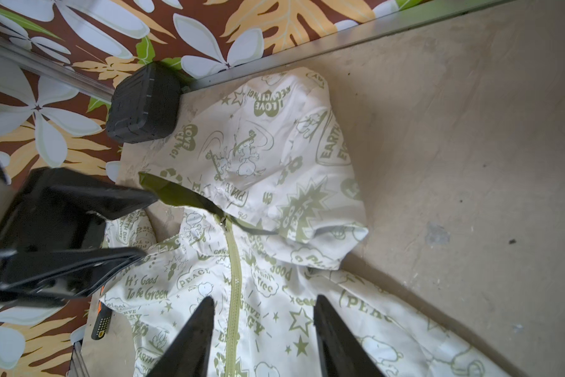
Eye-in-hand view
(1) Work out how far left or right the zipper is from the claw. (in centimetres)
Solution: left by 4.1 centimeters
(2) Based on this wrist cam shot, is the cloth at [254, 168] left of where the TCP is now?
Solution: yep
(3) how far away is the zipper from the camera in this shot
(in centimetres)
Solution: approximately 28.8 centimeters
(4) What's the depth to the cloth in centimetres?
Solution: approximately 26.4 centimeters
